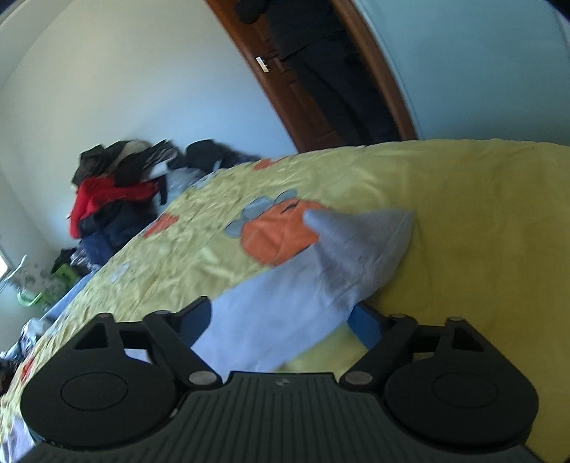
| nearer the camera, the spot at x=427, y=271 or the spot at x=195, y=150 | the spot at x=427, y=271 |
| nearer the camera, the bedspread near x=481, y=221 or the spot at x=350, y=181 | the bedspread near x=481, y=221 |
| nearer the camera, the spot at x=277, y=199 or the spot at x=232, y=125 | the spot at x=277, y=199 |
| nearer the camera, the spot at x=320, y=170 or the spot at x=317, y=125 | the spot at x=320, y=170 |
